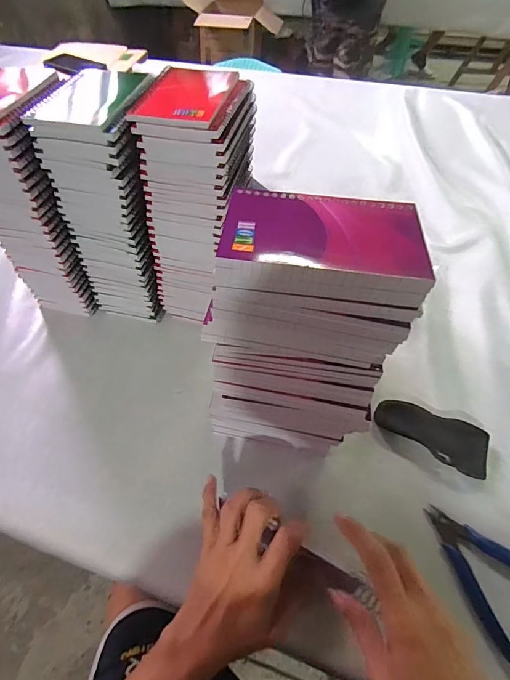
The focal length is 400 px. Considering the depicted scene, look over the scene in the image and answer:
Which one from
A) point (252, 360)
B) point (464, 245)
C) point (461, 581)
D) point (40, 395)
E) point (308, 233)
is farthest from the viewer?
point (464, 245)

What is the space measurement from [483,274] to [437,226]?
0.494 feet

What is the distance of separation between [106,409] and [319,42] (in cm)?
207.4

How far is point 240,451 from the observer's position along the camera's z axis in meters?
0.452

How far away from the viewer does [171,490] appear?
0.417m

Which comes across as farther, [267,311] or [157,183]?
[157,183]

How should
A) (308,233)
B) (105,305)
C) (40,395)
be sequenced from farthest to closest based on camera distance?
(105,305) → (40,395) → (308,233)

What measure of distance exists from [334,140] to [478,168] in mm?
297

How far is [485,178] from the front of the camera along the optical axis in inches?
30.69

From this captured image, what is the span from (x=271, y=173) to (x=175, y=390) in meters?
0.524

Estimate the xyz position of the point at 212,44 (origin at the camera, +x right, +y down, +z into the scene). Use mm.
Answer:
(-209, -1446, 1846)

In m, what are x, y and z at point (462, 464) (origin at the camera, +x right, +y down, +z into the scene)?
(0.216, 0.128, 0.443)

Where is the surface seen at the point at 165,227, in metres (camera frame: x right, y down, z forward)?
(-0.103, -0.129, 0.442)

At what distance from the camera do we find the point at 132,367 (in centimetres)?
50.6

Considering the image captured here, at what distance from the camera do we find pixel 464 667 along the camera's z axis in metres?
0.266

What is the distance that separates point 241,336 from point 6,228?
348mm

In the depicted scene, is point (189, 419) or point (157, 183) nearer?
point (157, 183)

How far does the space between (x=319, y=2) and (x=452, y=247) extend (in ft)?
5.571

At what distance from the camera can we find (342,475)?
44.7 cm

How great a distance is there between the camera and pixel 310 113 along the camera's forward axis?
3.055 feet

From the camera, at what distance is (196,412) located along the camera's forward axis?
1.505 feet

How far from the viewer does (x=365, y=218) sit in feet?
0.889

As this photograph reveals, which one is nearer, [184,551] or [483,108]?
[184,551]
